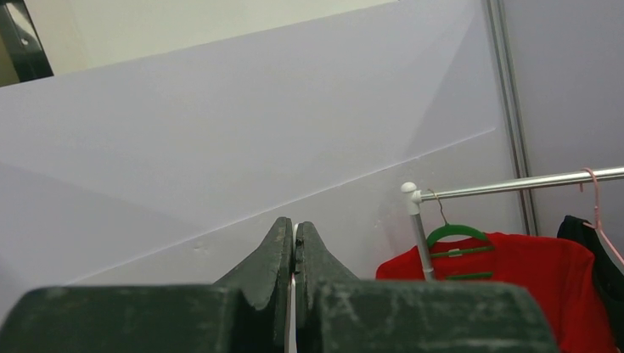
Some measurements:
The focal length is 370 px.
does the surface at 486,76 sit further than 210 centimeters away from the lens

No.

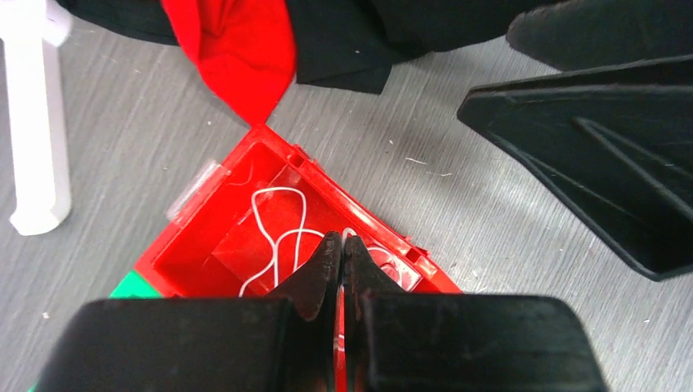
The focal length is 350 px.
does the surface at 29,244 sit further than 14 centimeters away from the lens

Yes.

